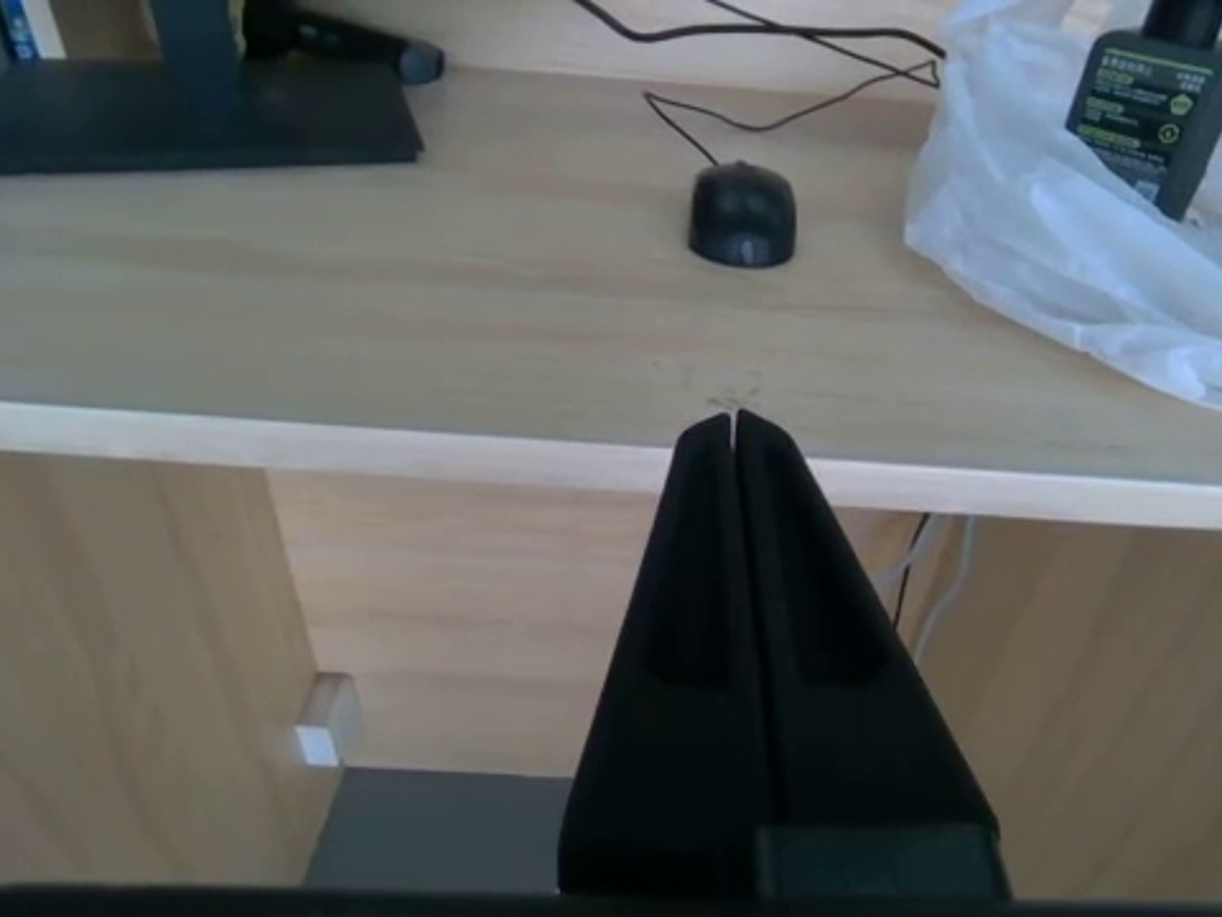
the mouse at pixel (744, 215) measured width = 5.2 centimeters.
